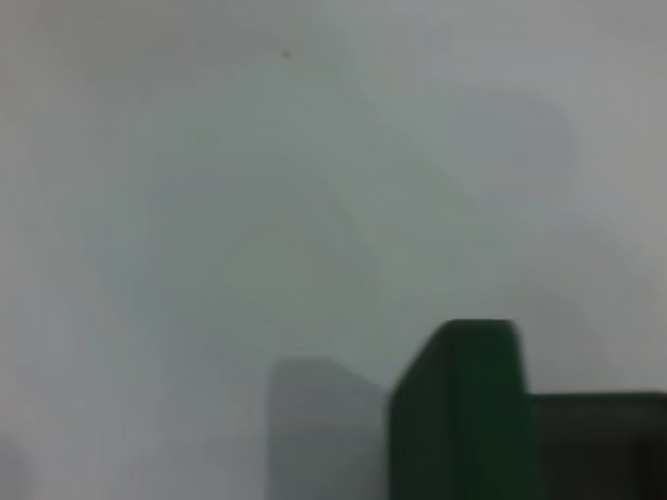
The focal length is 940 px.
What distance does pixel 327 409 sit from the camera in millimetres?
269

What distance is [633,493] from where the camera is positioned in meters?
0.27

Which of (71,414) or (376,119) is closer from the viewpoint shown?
(71,414)

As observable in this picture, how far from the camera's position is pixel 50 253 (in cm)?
27.0

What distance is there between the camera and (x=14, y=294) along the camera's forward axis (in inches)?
10.36

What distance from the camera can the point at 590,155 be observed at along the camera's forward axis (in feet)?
1.07

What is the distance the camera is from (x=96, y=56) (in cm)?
30.1

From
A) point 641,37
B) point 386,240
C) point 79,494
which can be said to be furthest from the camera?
point 641,37

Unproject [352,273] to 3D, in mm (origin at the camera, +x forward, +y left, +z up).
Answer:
(288, -6, -7)

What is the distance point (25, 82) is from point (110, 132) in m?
0.03

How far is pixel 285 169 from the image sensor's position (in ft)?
0.98

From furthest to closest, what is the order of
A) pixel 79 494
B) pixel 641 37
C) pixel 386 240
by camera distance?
1. pixel 641 37
2. pixel 386 240
3. pixel 79 494

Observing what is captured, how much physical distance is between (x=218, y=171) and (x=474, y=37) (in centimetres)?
10.7

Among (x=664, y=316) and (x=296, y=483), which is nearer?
(x=296, y=483)

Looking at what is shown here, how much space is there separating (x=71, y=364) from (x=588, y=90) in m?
0.20

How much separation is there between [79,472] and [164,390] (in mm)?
32

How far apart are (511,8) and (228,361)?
0.17 meters

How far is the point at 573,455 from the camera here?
272mm

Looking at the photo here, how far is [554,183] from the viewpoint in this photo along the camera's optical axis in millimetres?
318

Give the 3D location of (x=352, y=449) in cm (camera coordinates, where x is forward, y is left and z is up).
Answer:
(26.5, -0.5, -5.6)

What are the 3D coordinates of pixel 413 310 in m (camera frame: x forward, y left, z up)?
(0.288, -0.024, -0.018)

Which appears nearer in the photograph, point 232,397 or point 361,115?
point 232,397

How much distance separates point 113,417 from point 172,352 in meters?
0.03
